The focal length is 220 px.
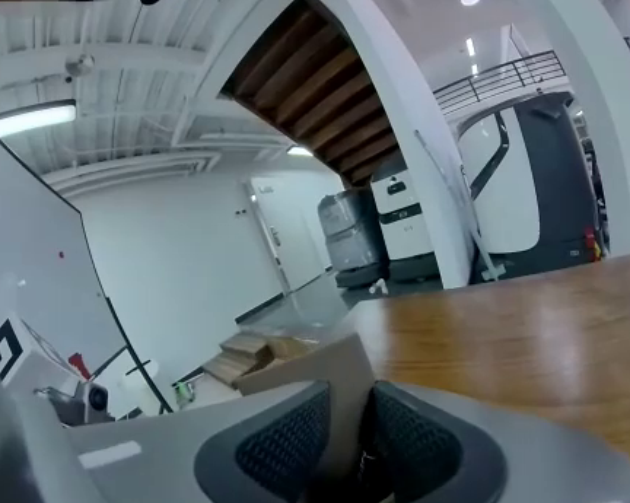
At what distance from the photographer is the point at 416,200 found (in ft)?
5.342

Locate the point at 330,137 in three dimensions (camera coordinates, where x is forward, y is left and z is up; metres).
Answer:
(2.439, -0.151, 1.329)

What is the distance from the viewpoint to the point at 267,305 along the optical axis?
328.6 cm

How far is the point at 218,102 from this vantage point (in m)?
1.969

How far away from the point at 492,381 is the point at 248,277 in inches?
128.18

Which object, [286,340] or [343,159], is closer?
[286,340]

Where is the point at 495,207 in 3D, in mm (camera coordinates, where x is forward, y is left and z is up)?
(965, -974, 262)

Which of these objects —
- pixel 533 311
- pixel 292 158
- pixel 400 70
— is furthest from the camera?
pixel 292 158

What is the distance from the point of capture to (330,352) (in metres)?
0.121

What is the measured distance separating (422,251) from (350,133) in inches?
66.18

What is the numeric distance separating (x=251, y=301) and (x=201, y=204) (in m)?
1.527

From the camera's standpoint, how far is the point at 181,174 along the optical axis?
2.804 meters

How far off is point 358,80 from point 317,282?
2.812m

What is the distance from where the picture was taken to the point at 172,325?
2.391m

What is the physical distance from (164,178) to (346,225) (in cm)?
248.9

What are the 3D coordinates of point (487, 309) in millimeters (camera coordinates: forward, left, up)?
(324, -318, -106)

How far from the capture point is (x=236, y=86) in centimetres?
193.1

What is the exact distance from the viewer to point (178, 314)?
2.469 metres

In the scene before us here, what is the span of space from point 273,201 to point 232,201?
69.8cm

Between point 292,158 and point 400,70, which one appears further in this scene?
point 292,158

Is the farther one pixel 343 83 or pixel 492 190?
pixel 343 83

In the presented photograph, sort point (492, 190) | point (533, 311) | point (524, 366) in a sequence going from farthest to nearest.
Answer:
point (492, 190) > point (533, 311) > point (524, 366)

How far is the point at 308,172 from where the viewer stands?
4.443 m
